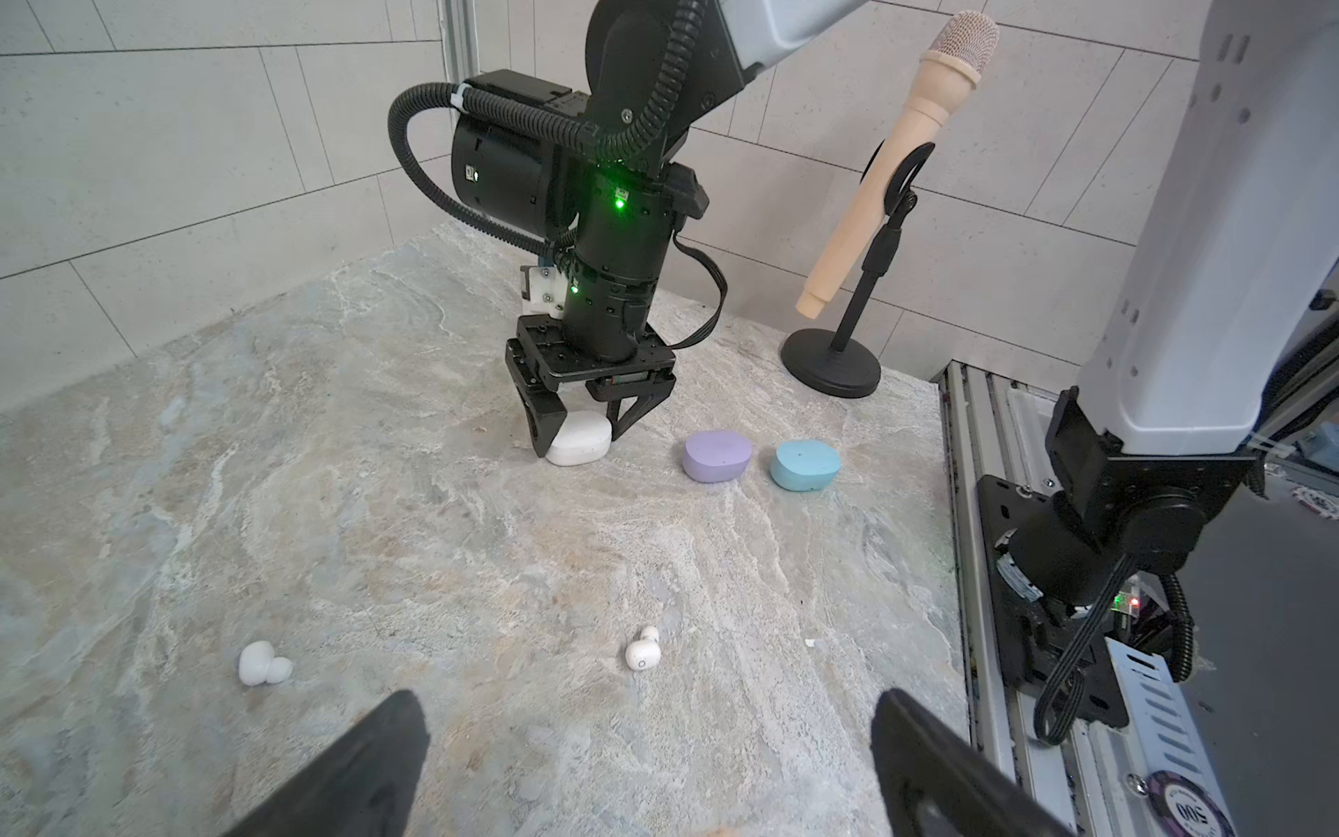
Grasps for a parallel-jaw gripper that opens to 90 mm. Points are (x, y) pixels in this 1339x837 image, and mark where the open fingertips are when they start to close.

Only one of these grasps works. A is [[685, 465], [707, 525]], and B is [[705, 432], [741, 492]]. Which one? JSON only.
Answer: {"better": "B", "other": "finger_hits_object"}

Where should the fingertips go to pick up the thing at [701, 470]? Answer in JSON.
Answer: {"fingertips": [[667, 451], [759, 465]]}

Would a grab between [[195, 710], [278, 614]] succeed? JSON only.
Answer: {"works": false, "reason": "slips"}

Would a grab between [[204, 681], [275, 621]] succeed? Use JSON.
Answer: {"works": false, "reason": "slips"}

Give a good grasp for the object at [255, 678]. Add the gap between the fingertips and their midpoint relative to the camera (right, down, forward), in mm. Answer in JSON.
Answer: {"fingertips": [[262, 633], [266, 705]], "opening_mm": 42, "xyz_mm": [-211, 115, 259]}

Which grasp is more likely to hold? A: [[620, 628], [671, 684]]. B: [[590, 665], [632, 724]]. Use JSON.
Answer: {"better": "A", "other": "misses"}

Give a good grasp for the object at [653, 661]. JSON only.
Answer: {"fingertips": [[623, 631], [669, 679]]}

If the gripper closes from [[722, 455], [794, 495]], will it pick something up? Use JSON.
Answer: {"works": false, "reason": "slips"}

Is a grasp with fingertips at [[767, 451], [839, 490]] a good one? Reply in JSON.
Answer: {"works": true}

